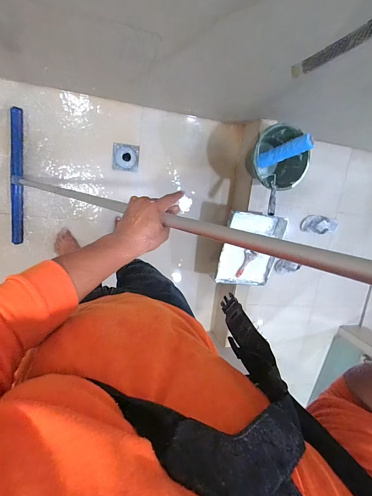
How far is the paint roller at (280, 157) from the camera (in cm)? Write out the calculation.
Edges: (312, 137), (267, 214)
Physical span across the view ≈ 35.0 cm
Span in pixels = √((312 − 267)² + (214 − 137)²) = 89 px
Focal length ≈ 260 px
Depth = focal length × physical span / span in pixels = 260 × 35.0 / 89 = 102.2 cm
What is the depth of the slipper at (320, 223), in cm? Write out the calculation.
Edges: (300, 221), (337, 227)
Physical span across the view ≈ 21.8 cm
Span in pixels = √((337 − 300)² + (227 − 221)²) = 37 px
Depth = focal length × physical span / span in pixels = 260 × 21.8 / 37 = 153.2 cm
